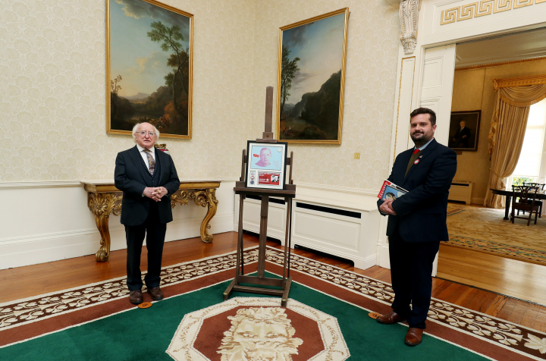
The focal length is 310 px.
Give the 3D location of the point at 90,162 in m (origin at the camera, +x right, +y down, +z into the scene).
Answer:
(-2.42, -0.24, 4.15)

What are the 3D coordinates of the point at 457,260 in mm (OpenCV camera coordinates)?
(2640, 1144, 4469)

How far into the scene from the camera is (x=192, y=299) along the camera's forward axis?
2.95 m

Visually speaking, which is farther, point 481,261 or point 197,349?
point 481,261

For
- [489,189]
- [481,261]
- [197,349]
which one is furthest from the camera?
[489,189]

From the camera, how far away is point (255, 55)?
597 centimetres

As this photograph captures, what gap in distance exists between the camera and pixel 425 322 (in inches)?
102

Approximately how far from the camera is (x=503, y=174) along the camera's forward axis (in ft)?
31.0

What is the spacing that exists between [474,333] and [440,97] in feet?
8.44

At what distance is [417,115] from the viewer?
2396 mm

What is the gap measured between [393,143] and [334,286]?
2.01 meters

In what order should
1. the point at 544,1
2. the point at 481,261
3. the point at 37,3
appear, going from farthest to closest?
the point at 481,261 → the point at 37,3 → the point at 544,1

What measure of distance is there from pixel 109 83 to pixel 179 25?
58.0 inches

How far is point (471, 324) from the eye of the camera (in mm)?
2688

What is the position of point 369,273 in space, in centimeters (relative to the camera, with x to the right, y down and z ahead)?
(120, 115, 387)

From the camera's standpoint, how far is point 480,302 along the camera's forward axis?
3.16 metres

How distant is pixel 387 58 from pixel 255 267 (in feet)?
10.7

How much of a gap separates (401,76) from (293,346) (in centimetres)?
342

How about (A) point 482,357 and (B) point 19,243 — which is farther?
(B) point 19,243

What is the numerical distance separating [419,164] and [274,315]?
1743 millimetres

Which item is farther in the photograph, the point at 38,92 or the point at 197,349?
the point at 38,92

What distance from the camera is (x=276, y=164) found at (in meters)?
3.01

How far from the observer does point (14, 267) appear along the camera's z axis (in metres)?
3.62
